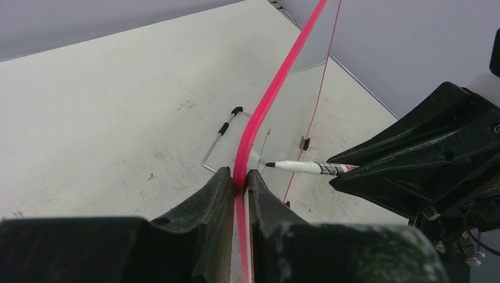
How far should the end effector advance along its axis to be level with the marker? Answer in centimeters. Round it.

About 3 centimetres

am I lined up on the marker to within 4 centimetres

Nope

